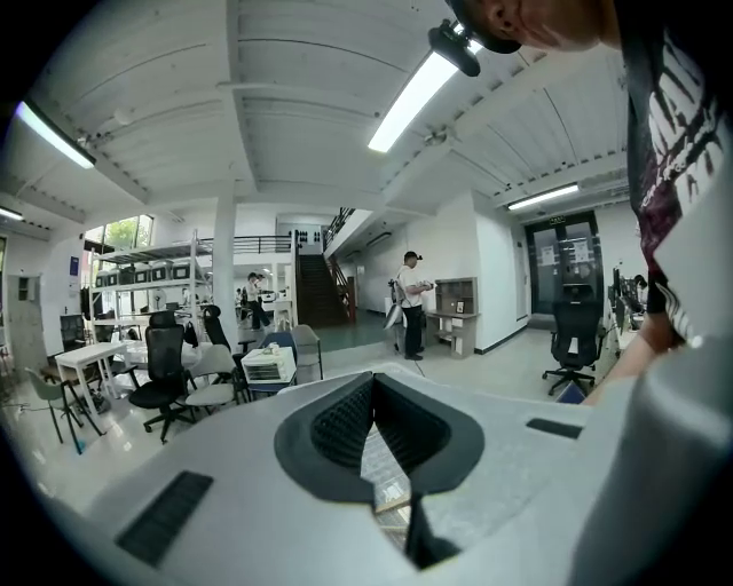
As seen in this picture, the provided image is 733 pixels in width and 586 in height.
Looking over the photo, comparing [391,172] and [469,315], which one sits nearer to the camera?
[391,172]

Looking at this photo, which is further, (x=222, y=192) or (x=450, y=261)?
(x=450, y=261)

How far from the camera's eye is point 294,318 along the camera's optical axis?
3.754 meters

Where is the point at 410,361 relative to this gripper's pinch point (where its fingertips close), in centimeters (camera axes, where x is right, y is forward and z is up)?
(65.3, 244.8, -104.8)

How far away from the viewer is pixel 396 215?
3591 millimetres

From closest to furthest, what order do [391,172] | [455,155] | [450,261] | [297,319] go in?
[455,155] → [391,172] → [450,261] → [297,319]

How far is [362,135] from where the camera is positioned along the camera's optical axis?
1.448 m

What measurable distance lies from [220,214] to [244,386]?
2.141 meters

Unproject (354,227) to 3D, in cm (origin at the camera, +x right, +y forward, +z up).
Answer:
(-30.9, 369.6, 142.1)

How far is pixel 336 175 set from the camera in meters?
2.147

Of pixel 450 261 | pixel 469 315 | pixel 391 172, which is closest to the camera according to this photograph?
pixel 391 172

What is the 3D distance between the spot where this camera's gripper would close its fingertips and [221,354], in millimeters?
1854

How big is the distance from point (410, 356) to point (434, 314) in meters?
0.864

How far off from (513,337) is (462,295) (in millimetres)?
1685

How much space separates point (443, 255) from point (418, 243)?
751mm

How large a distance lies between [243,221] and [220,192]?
360.9 centimetres

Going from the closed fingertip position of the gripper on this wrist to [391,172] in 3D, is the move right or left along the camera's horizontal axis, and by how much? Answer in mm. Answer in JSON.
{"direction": "right", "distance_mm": 309}

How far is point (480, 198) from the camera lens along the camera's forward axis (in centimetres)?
251.4

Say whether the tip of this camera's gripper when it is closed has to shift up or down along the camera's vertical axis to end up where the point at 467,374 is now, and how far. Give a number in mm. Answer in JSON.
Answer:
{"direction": "down", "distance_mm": 1059}

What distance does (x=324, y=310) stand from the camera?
4.441 metres

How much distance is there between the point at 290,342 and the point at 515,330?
4.215 meters

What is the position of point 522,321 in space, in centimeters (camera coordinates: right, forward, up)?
(357.2, 319.1, -69.7)

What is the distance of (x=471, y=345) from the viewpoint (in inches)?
99.01

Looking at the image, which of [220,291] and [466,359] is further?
[466,359]

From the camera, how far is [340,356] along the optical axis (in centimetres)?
259.2

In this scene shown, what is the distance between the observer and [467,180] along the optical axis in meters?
2.194

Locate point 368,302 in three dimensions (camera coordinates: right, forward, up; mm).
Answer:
(-5, 4994, -340)
